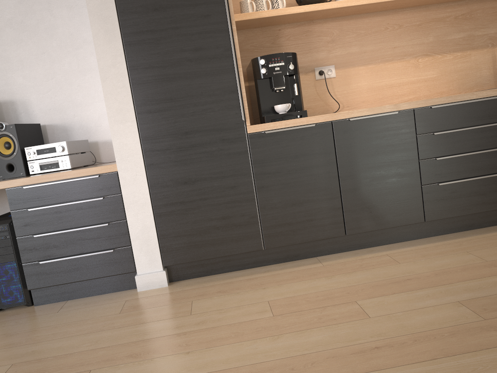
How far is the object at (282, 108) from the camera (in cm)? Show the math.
Edges: (274, 109), (291, 106)
Physical size ≈ 10.1 cm
Size in the image = √((291 − 274)² + (109 − 106)²) = 17 px
Focal length ≈ 430 px
Depth = focal length × physical size / size in the image = 430 × 10.1 / 17 = 255.5 cm
